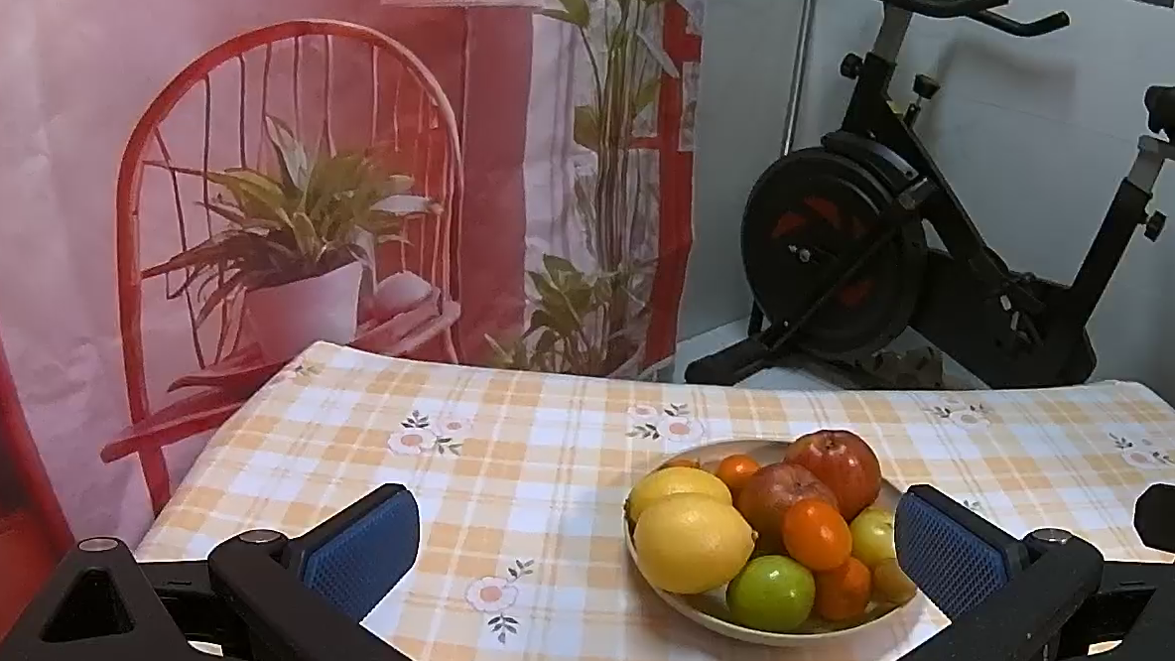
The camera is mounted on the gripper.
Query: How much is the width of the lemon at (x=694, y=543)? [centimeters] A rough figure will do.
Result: 6 cm
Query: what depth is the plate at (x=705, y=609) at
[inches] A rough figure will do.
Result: 16 in
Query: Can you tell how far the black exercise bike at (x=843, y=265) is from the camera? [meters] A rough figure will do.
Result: 1.55 m
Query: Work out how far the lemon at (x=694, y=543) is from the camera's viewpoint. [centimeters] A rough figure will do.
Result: 37 cm
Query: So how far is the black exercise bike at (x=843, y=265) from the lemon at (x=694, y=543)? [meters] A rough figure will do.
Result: 1.25 m
